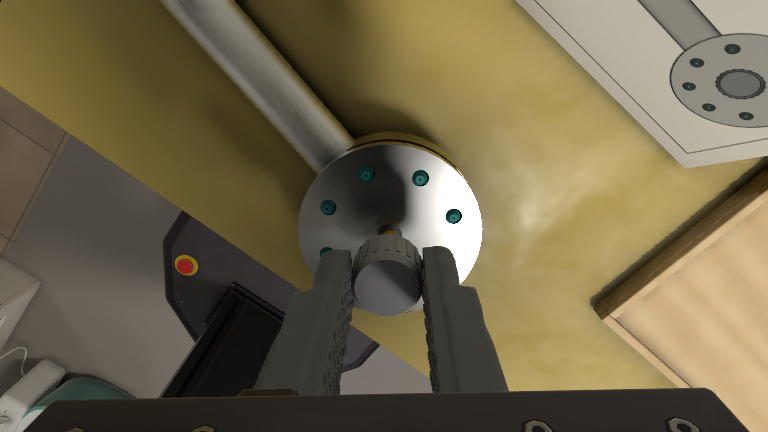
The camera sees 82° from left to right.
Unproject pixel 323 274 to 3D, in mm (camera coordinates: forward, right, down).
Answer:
(141, -19, 19)

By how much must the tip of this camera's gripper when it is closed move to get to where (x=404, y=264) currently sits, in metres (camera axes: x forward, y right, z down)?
(-0.016, 0.005, -0.005)

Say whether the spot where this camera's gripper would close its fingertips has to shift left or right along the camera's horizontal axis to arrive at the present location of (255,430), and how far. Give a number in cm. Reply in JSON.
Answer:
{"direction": "left", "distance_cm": 2.1}

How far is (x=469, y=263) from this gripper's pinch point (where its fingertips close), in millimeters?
50

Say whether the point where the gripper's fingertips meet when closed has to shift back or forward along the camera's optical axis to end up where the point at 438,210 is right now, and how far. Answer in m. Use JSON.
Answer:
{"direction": "forward", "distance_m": 0.025}

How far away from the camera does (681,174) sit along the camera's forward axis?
0.698ft

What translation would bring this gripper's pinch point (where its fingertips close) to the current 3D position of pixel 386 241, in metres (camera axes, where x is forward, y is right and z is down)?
(-0.007, 0.000, -0.012)

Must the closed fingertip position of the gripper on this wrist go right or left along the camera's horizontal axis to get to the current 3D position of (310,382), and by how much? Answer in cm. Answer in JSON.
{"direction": "left", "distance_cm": 1.7}

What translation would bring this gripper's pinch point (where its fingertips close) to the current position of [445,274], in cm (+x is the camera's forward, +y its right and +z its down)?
(-2.5, 1.8, -0.2)

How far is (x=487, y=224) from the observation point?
22.5 cm

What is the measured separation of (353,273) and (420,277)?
2.3 cm

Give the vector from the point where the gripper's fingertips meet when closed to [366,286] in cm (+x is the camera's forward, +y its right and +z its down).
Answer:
(-1.2, -0.7, 0.3)

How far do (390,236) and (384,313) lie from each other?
0.090ft

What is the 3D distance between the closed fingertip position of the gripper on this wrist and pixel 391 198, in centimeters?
3.7

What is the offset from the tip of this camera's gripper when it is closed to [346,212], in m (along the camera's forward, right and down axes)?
(0.027, -0.017, -0.022)

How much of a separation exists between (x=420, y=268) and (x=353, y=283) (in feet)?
0.08

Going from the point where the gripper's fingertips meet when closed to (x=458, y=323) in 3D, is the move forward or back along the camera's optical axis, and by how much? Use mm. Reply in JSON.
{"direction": "back", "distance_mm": 50}

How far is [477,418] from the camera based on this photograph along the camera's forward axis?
0.07 m

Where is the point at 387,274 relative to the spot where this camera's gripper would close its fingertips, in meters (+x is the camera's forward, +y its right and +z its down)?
(-0.014, 0.000, -0.001)

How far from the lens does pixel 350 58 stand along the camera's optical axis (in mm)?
198
